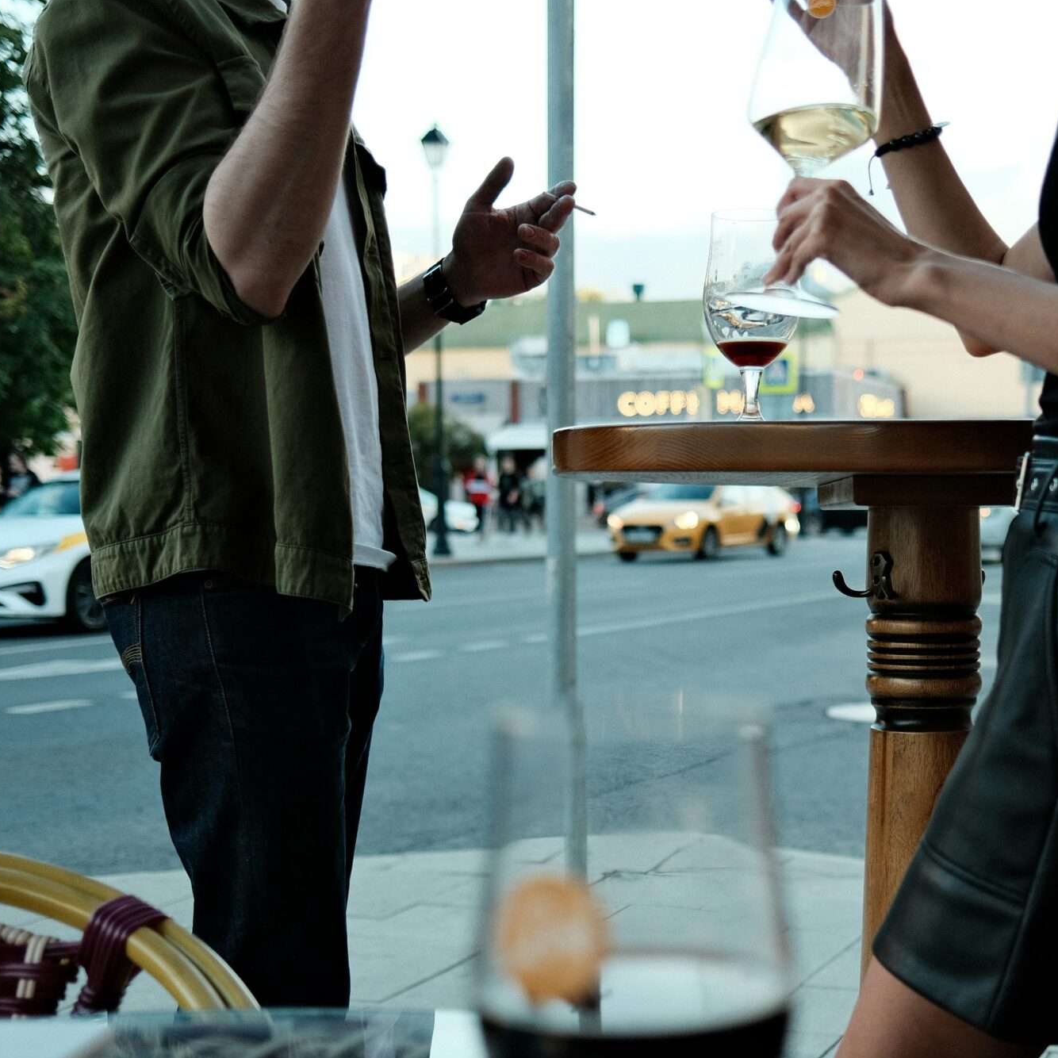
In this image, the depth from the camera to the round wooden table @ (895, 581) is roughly 8.9 ft.
